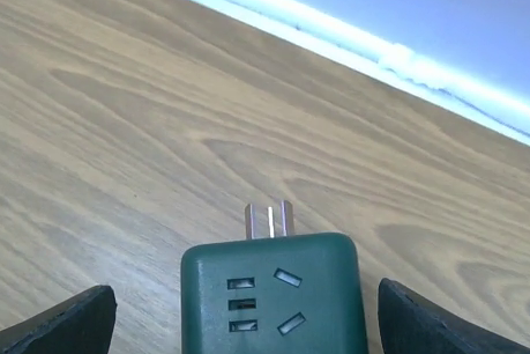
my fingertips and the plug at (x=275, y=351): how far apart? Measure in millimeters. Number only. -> 26
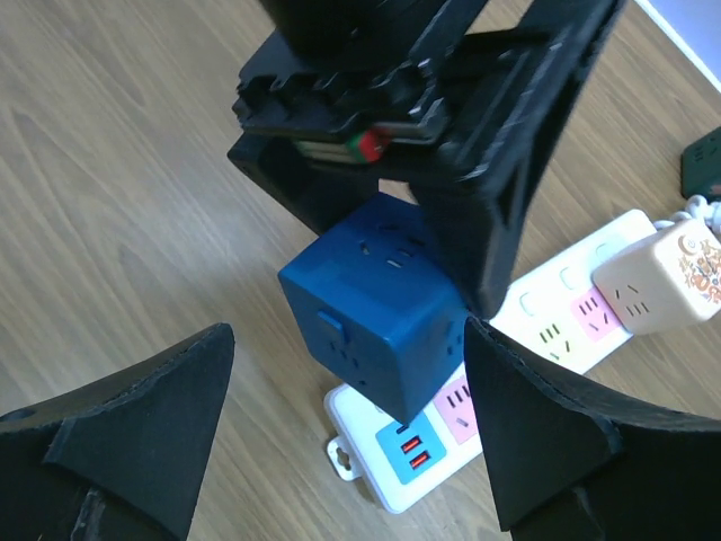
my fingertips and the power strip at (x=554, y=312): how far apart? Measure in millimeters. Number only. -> 216
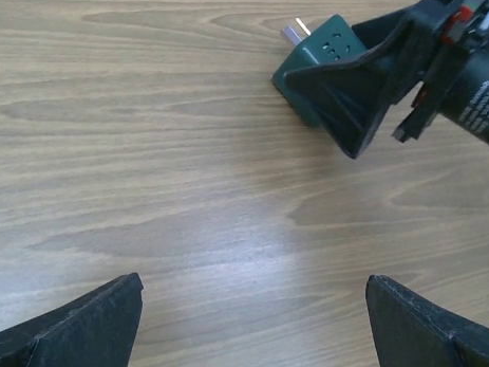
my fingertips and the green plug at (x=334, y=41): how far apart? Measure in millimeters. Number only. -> 238
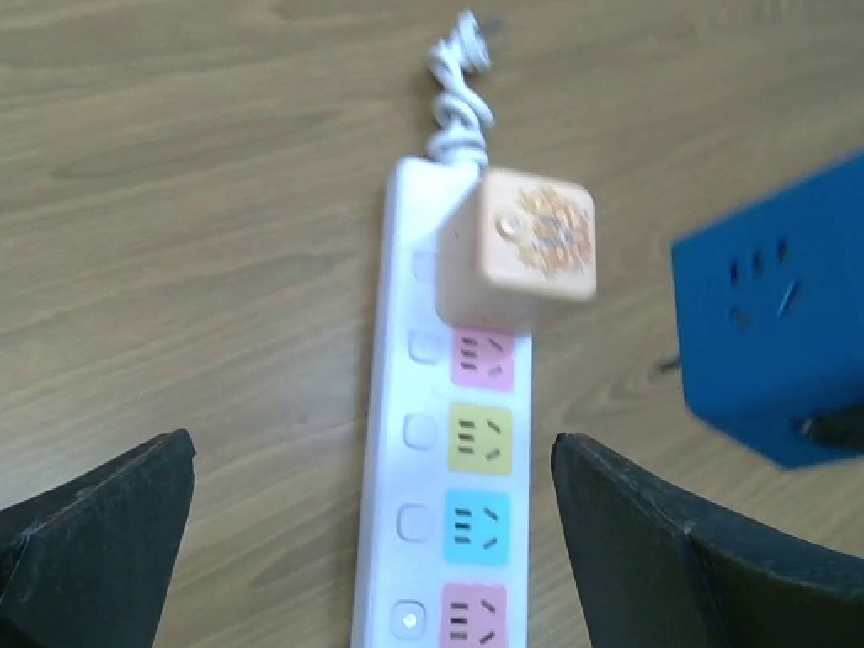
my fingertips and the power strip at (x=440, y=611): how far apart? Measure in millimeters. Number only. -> 172
